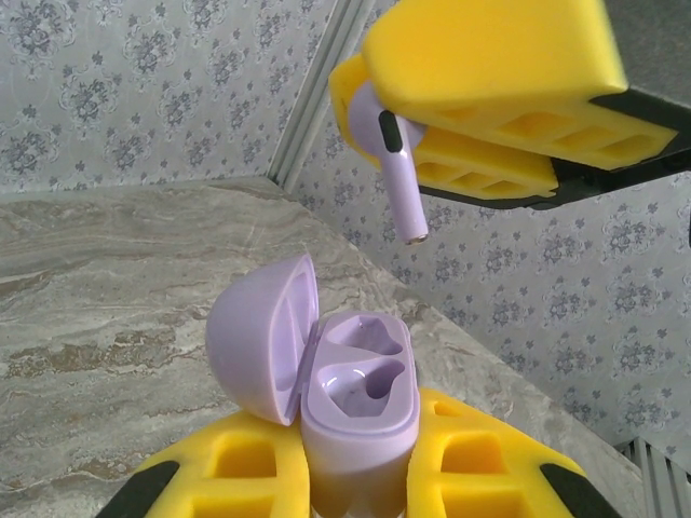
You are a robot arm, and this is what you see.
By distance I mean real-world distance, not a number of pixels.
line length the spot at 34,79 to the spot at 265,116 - 34.8 cm
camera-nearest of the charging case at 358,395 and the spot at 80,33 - the charging case at 358,395
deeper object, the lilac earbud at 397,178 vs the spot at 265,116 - the spot at 265,116
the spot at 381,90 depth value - 7.3 cm
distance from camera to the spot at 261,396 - 6.4 cm
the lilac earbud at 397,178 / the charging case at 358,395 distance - 4.0 cm
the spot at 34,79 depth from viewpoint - 41.0 cm
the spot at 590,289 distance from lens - 60.7 cm
